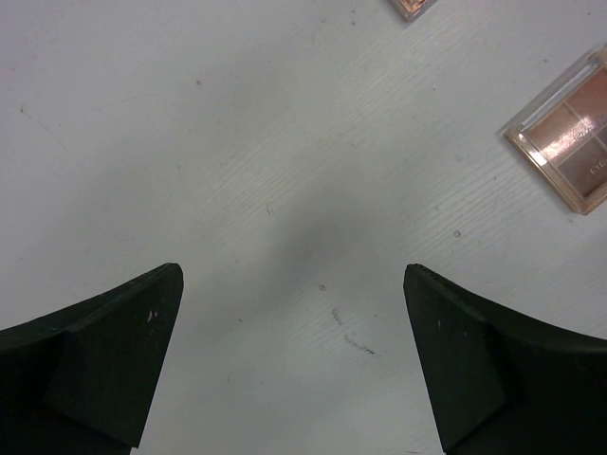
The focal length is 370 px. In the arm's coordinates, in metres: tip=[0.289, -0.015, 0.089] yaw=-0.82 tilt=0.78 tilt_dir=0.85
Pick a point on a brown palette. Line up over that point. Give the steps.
Brown palette: pixel (569, 142)
Where the gripper would land: (311, 241)
Offset right in the picture ≈ 0.151 m
Offset up in the picture ≈ 0.060 m
Picture right, in the arm's axes = (cos(yaw), sin(yaw)) = (cos(-0.82), sin(-0.82)) = (0.682, -0.731)
Picture up, in the arm's axes = (-sin(yaw), cos(yaw)) = (0.731, 0.682)
Move = offset right * picture right + offset up * picture up = 0.151 * (0.682, -0.731) + 0.060 * (0.731, 0.682) = (0.147, -0.069) m
New position = tip + move = (0.289, -0.015) + (0.147, -0.069) = (0.436, -0.084) m
Length of the move = sqrt(0.147^2 + (-0.069)^2) = 0.162 m
Lined up already (within 0.02 m)? 0.162 >= 0.02, so no
